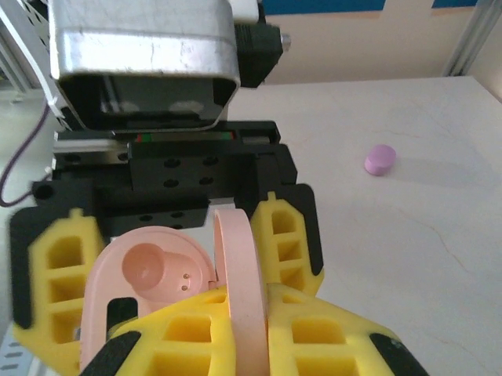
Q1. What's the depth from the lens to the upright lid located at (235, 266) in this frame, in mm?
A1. 75 millimetres

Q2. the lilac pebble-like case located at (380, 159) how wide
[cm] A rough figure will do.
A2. 4 centimetres

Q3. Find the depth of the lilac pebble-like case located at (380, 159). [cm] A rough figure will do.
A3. 50 centimetres

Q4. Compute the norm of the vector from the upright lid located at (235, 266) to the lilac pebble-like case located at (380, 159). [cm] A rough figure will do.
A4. 48 centimetres

